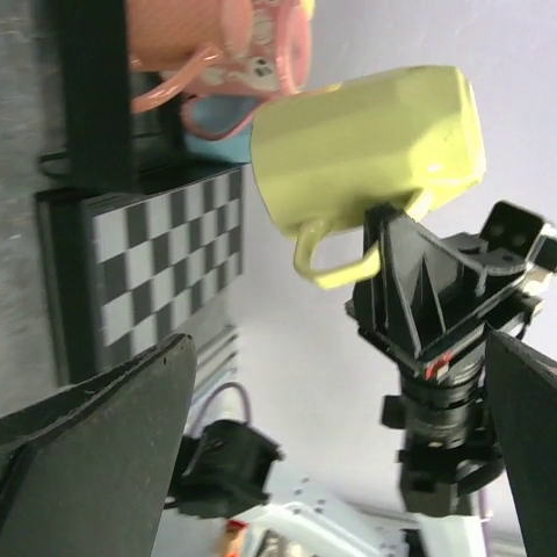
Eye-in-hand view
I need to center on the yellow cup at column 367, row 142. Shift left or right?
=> Right.
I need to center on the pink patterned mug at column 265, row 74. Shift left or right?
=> Left.
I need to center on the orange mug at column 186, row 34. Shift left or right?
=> Left.
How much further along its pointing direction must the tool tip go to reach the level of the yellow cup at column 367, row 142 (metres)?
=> 0.126 m.
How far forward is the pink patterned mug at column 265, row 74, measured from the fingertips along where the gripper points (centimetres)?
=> 32.0 cm.
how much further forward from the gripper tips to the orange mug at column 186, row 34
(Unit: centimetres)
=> 26.2 cm.
